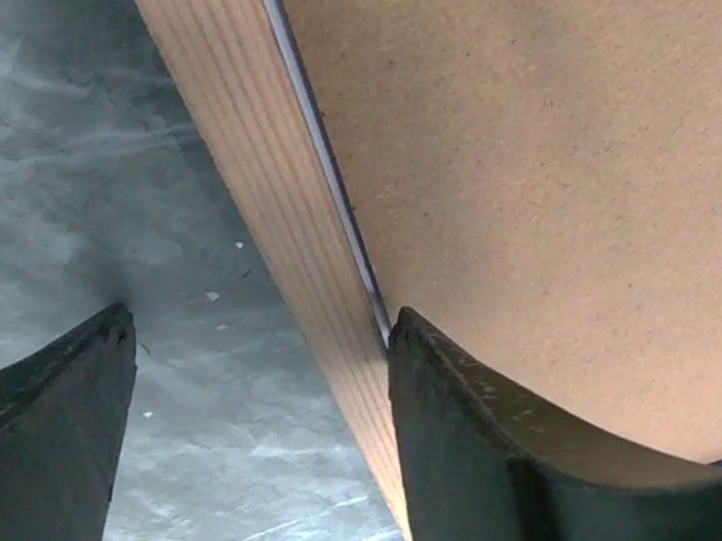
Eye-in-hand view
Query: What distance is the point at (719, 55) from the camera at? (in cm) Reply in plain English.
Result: The camera is separated from the point at (719, 55) by 13.3 cm.
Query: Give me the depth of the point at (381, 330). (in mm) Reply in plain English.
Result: From the viewpoint of this photo, the point at (381, 330) is 156 mm away.
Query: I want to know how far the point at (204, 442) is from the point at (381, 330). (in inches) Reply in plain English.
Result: Between the point at (204, 442) and the point at (381, 330), the distance is 2.7 in.
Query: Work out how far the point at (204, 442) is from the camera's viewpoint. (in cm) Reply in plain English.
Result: The depth of the point at (204, 442) is 19.0 cm.
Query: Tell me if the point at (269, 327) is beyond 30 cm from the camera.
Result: No.
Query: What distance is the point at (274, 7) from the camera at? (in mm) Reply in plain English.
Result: The point at (274, 7) appears at a camera distance of 99 mm.
